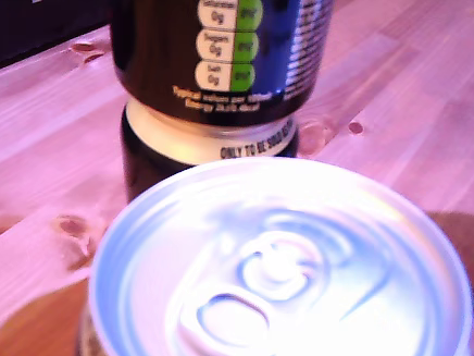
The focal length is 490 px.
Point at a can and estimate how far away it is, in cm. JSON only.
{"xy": [214, 53], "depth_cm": 12.7}
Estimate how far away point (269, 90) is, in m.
0.138
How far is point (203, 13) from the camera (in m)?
0.120
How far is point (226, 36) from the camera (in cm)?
12.4
